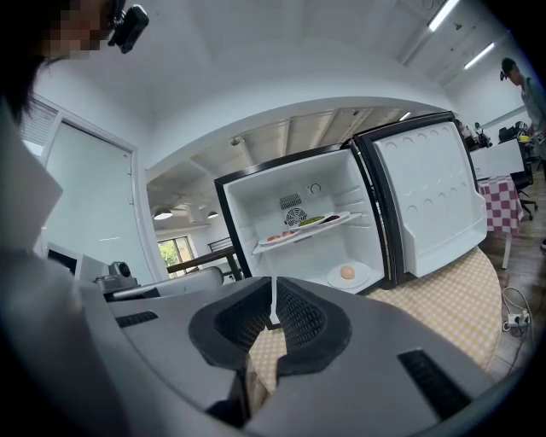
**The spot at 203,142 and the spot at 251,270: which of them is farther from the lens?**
the spot at 203,142

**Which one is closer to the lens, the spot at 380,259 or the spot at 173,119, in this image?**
the spot at 380,259

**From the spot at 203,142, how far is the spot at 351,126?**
443.8 centimeters

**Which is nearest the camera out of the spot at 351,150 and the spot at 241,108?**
the spot at 351,150

